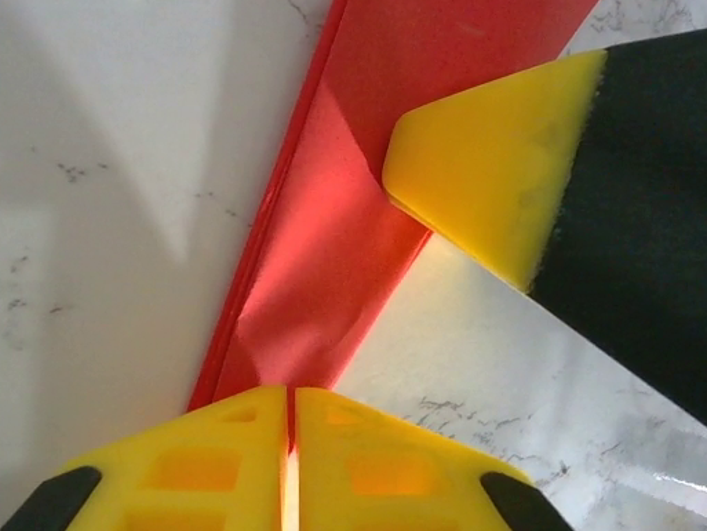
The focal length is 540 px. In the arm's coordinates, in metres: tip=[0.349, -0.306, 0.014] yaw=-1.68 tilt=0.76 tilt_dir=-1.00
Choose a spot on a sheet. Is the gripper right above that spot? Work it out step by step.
Sheet: at (343, 182)
Going straight down, the gripper lands at: (281, 410)
Error right in the image ≈ 0.012 m
Error up in the image ≈ 0.042 m
Image right, in the arm's axes = (cos(yaw), sin(yaw)) = (cos(-1.68), sin(-1.68)) = (-0.109, -0.994)
Image up, in the arm's axes = (-sin(yaw), cos(yaw)) = (0.994, -0.109)
Move = error right · image right + error up · image up = 0.012 · (-0.109, -0.994) + 0.042 · (0.994, -0.109) = (0.040, -0.017) m
Target = tip + move = (0.349, -0.306) + (0.040, -0.017) = (0.389, -0.323) m
Length of the move = √(0.040² + (-0.017)²) = 0.043 m
Lined up (within 0.02 m)? 0.043 ≥ 0.02, so no
